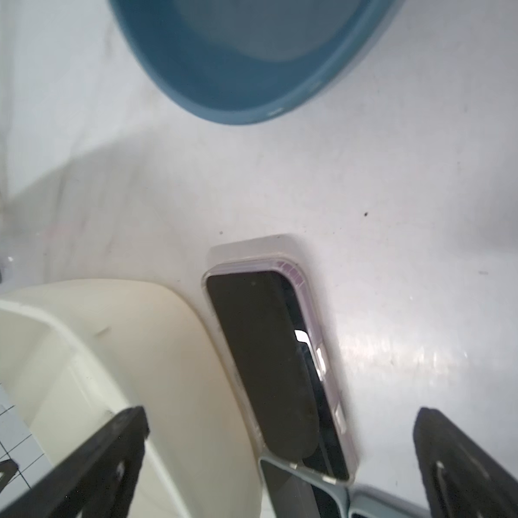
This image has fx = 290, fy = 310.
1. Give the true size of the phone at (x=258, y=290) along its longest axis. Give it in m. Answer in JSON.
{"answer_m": 0.148}
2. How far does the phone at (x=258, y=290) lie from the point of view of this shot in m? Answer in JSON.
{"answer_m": 0.169}
